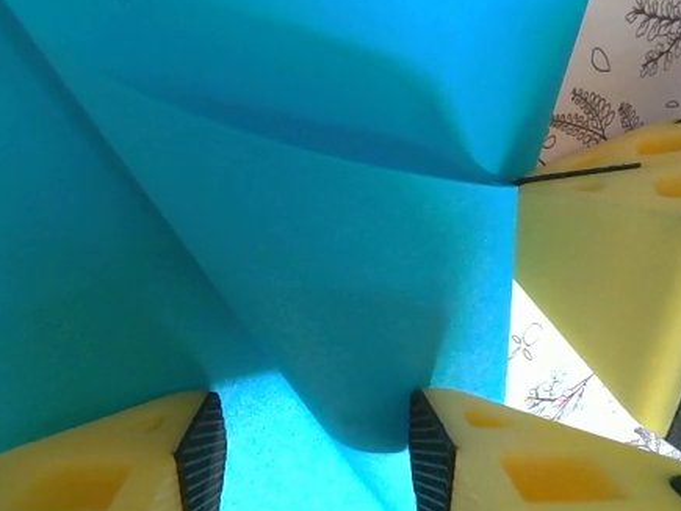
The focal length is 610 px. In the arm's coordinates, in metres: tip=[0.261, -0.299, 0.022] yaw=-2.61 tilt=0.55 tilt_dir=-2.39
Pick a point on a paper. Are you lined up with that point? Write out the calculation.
Paper: at (270, 18)
Where the gripper would land: (292, 389)
Gap right in the image ≈ -0.002 m
Gap up in the image ≈ 0.059 m
Image right, in the arm's axes = (cos(yaw), sin(yaw)) = (cos(-2.61), sin(-2.61)) = (-0.862, -0.507)
Image up, in the arm's axes = (-sin(yaw), cos(yaw)) = (0.507, -0.862)
Move = gap right · image right + gap up · image up = -0.002 · (-0.862, -0.507) + 0.059 · (0.507, -0.862) = (0.032, -0.050) m
New position = tip + move = (0.261, -0.299) + (0.032, -0.050) = (0.293, -0.349) m
Distance to move = √(0.032² + (-0.050)²) = 0.059 m
Lined up (within 0.02 m)? 0.059 ≥ 0.02, so no
